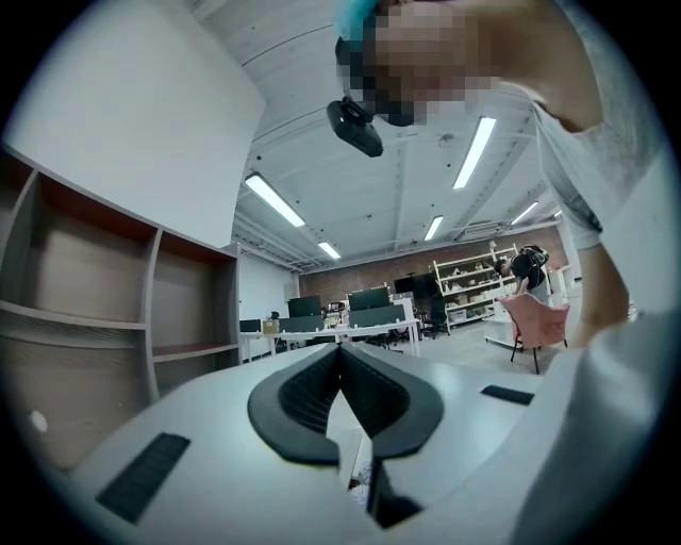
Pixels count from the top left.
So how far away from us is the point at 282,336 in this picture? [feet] 8.1
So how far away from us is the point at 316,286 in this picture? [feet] 15.7
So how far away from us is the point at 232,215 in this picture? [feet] 2.1
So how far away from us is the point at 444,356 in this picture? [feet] 7.3
